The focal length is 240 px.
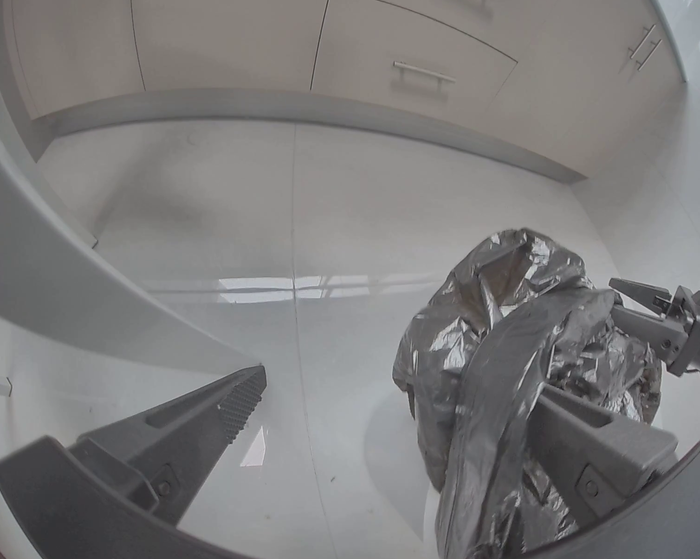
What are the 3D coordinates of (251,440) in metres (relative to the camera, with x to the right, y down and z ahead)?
(-0.131, 0.210, 0.274)

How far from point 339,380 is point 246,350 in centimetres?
13.6

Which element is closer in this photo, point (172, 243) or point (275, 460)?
point (275, 460)

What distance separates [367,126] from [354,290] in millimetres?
486

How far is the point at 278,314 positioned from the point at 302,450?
0.628ft

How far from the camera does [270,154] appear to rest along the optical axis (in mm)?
480

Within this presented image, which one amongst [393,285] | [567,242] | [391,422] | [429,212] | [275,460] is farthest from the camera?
[567,242]

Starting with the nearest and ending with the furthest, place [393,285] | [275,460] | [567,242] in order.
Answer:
[275,460] → [393,285] → [567,242]

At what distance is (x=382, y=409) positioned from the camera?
0.32m

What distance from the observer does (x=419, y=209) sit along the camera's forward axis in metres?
0.50

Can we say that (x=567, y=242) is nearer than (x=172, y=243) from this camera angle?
No

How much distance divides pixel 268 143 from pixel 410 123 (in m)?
0.39

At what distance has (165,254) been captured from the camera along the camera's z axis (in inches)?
13.53

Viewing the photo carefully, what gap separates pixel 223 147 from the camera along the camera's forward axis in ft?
1.51

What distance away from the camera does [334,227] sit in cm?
43.5

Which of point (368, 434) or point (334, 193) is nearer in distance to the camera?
point (368, 434)

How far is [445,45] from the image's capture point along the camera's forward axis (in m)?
0.33

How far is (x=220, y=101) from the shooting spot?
1.499 ft

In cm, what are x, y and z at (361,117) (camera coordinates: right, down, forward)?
(2.4, -43.3, 55.4)

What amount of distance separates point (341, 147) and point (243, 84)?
0.27 metres

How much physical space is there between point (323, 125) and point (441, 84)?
1.048 ft

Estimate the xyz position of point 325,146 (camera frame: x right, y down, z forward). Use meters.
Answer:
(-0.064, -0.320, 0.528)

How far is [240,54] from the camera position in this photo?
32.7cm
